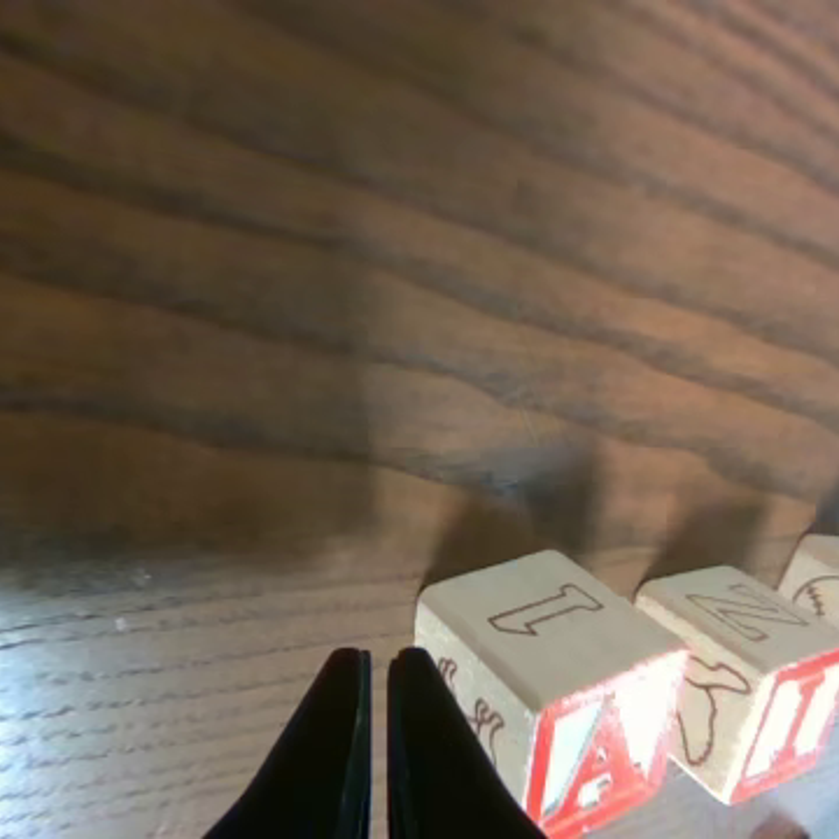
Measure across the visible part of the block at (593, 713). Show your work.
Real size ≈ 4.2 cm
Edge pixels: (500, 564), (646, 797)
Apparent size = sqrt((646 - 500)^2 + (797 - 564)^2) = 275 px
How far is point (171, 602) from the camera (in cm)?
10.0
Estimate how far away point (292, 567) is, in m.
0.11
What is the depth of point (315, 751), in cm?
6.6
